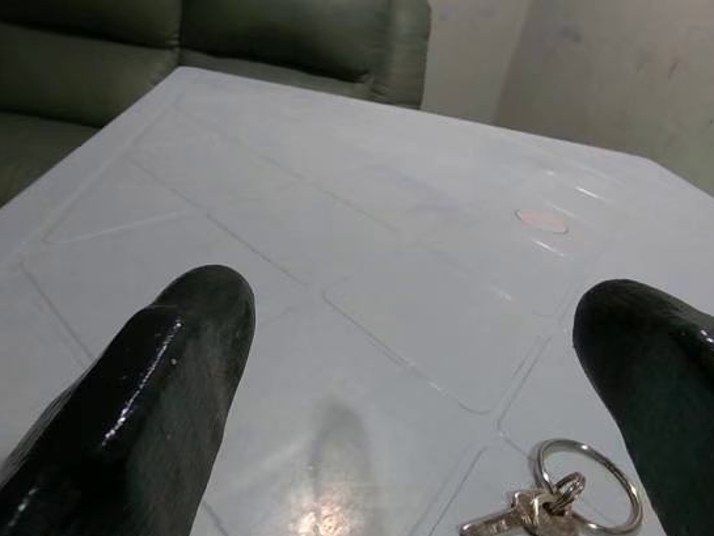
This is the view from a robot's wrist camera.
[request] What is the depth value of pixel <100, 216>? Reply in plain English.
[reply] Pixel <100, 216> lies at roughly 0.32 meters from the camera.
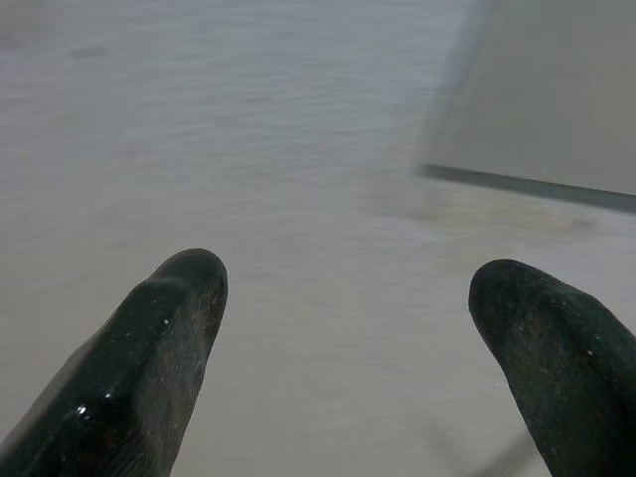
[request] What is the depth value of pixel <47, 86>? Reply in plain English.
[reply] Pixel <47, 86> lies at roughly 0.12 meters from the camera.
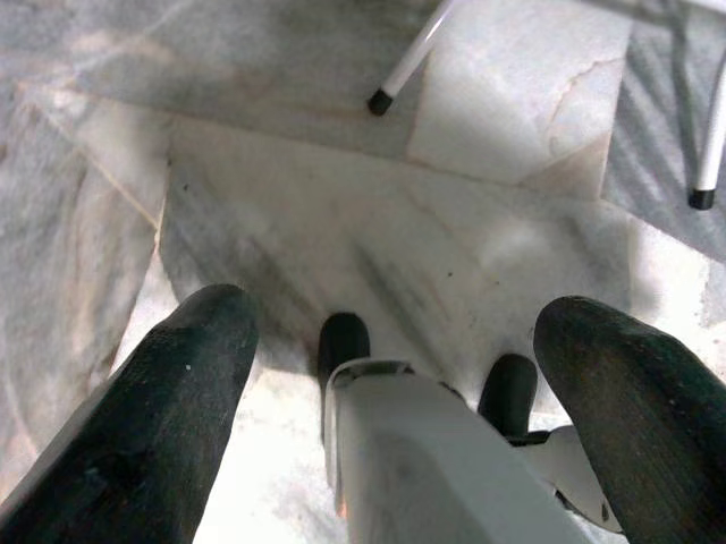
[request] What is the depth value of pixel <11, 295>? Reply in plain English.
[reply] Pixel <11, 295> lies at roughly 0.59 meters from the camera.
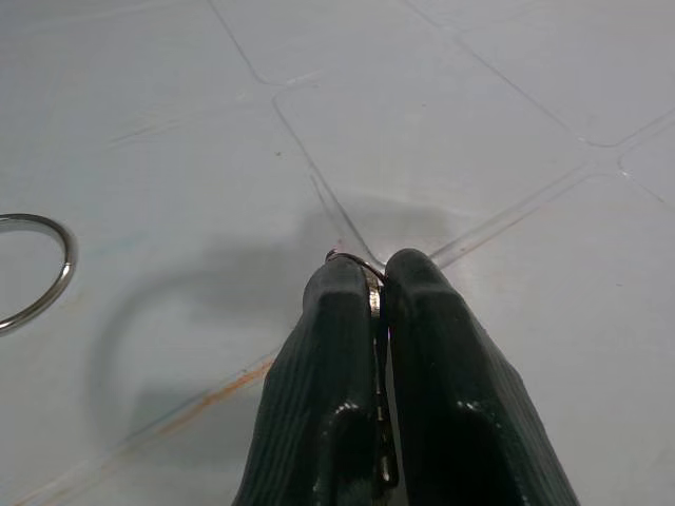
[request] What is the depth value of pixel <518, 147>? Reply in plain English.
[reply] Pixel <518, 147> lies at roughly 0.17 meters from the camera.
